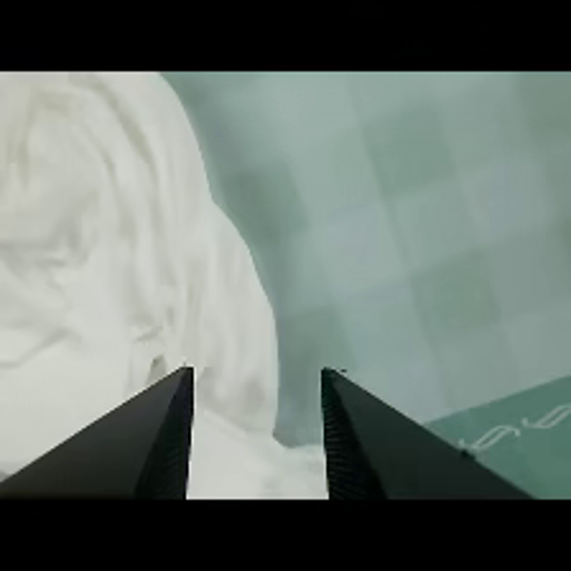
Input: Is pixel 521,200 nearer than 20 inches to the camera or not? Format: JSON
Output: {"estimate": true}
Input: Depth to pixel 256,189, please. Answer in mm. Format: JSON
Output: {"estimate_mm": 313}
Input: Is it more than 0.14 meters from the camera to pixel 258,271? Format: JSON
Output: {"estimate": true}
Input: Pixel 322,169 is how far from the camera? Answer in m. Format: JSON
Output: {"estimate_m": 0.310}
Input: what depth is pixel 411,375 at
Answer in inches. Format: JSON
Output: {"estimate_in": 12.7}
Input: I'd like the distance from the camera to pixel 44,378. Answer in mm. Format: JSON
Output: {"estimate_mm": 295}
